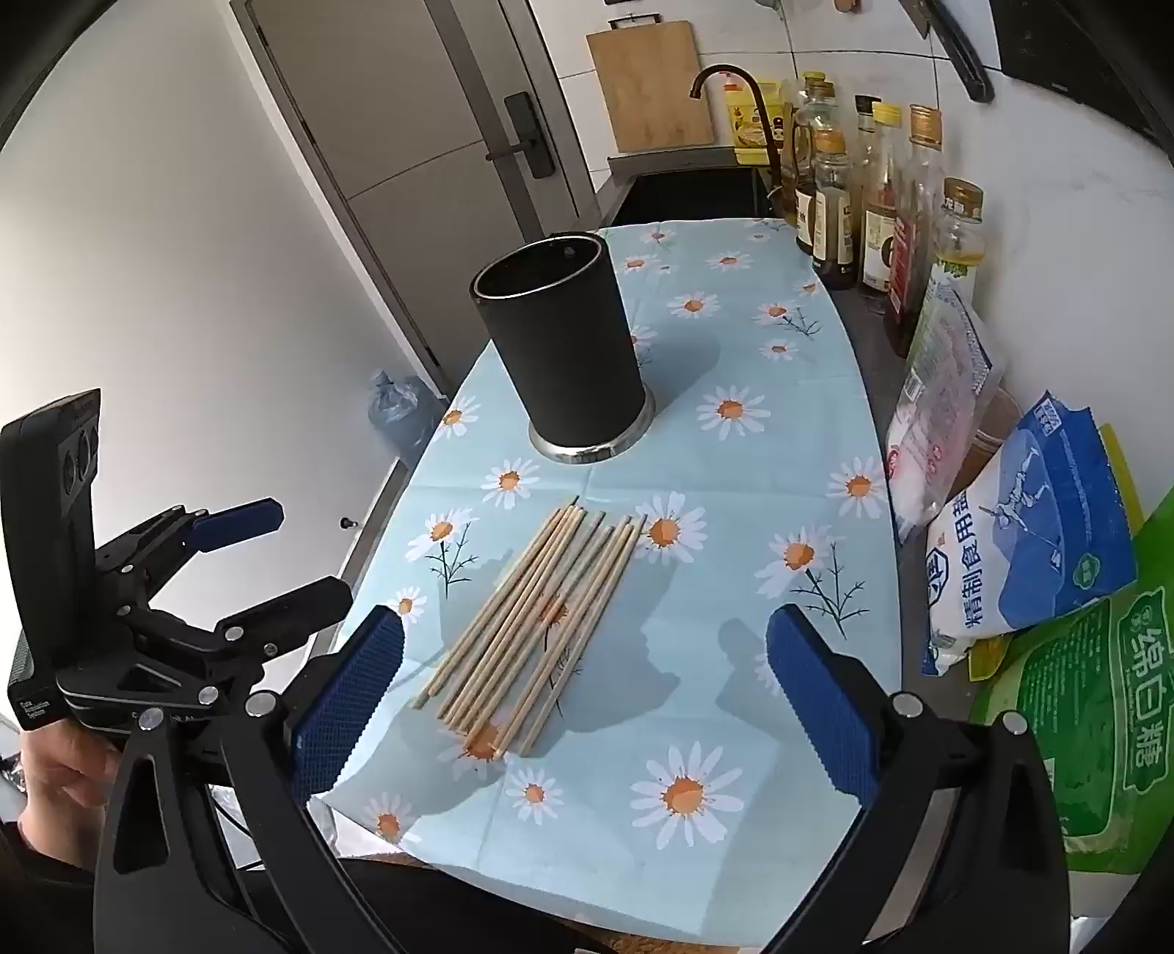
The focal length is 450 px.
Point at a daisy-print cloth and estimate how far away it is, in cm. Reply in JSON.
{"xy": [674, 803], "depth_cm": 21.2}
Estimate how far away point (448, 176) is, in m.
1.128
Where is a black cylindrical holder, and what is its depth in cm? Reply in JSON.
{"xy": [548, 303], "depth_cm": 28.1}
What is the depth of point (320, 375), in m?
1.381
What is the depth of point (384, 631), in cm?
10.2
